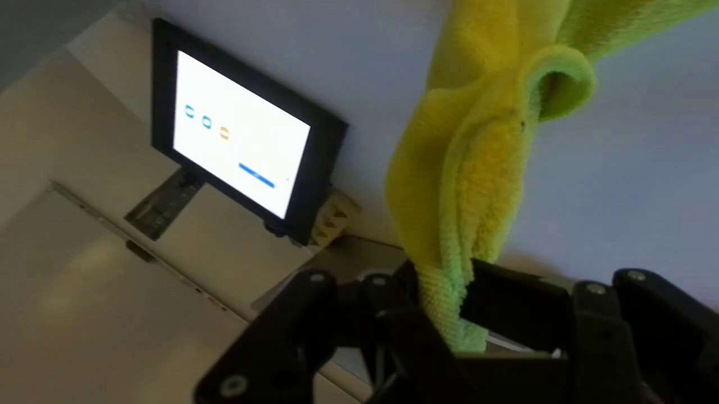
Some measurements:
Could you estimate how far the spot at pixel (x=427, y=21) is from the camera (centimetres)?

30.3cm

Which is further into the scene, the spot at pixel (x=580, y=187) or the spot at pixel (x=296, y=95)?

The spot at pixel (x=296, y=95)

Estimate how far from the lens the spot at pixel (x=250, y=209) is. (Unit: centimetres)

63.7cm

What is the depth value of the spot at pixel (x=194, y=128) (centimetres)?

60.4cm

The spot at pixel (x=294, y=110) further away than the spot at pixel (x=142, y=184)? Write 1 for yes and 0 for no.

0

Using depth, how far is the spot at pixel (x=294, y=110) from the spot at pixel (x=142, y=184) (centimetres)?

180.7cm

